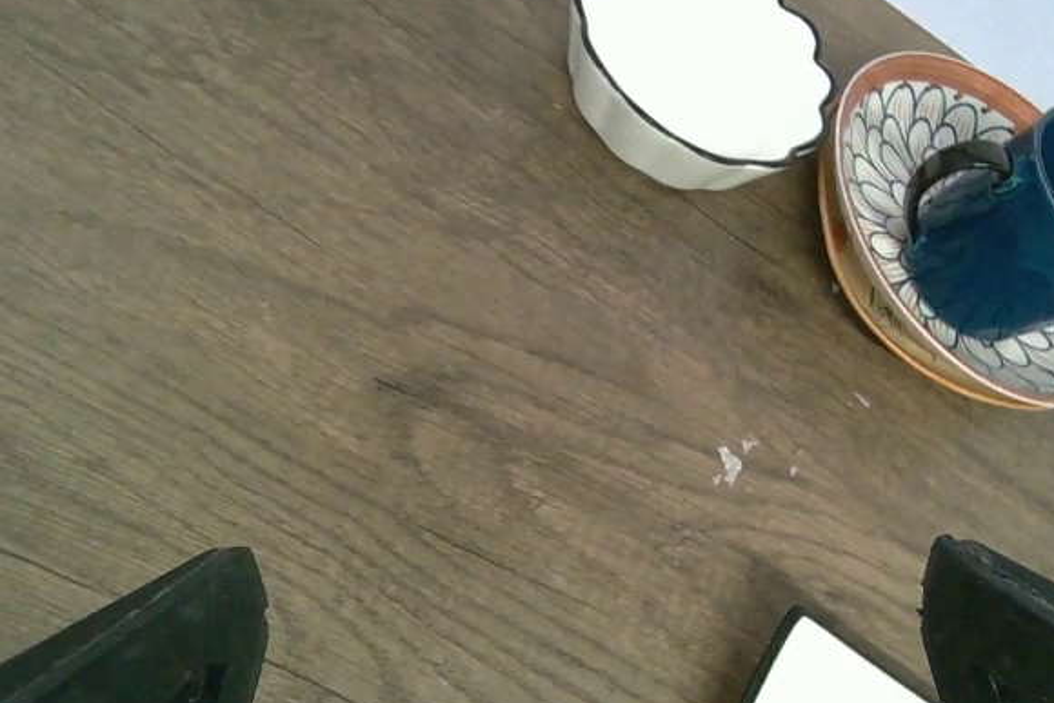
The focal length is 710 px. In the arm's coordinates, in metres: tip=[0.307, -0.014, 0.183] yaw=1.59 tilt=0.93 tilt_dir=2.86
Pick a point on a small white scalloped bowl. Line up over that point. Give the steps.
Small white scalloped bowl: at (700, 77)
Spot straight below the gripper: (410, 630)
Offset right in the image ≈ 0.124 m
Offset up in the image ≈ 0.270 m
Image right, in the arm's axes = (cos(yaw), sin(yaw)) = (cos(1.59), sin(1.59)) = (-0.019, 1.000)
Image up, in the arm's axes = (-sin(yaw), cos(yaw)) = (-1.000, -0.019)
Move = offset right * image right + offset up * image up = 0.124 * (-0.019, 1.000) + 0.270 * (-1.000, -0.019) = (-0.272, 0.119) m
Target = tip + move = (0.307, -0.014) + (-0.272, 0.119) = (0.035, 0.105) m
Length of the move = sqrt((-0.272)^2 + 0.119^2) = 0.297 m
Lined up before the move (within 0.02 m)? 0.297 >= 0.02, so no
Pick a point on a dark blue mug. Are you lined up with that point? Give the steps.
Dark blue mug: at (1044, 235)
Spot straight below the gripper: (410, 630)
Offset right in the image ≈ 0.232 m
Offset up in the image ≈ 0.148 m
Image right, in the arm's axes = (cos(yaw), sin(yaw)) = (cos(1.59), sin(1.59)) = (-0.019, 1.000)
Image up, in the arm's axes = (-sin(yaw), cos(yaw)) = (-1.000, -0.019)
Move = offset right * image right + offset up * image up = 0.232 * (-0.019, 1.000) + 0.148 * (-1.000, -0.019) = (-0.152, 0.229) m
Target = tip + move = (0.307, -0.014) + (-0.152, 0.229) = (0.155, 0.215) m
Length of the move = sqrt((-0.152)^2 + 0.229^2) = 0.275 m
Lined up (within 0.02 m)? 0.275 >= 0.02, so no
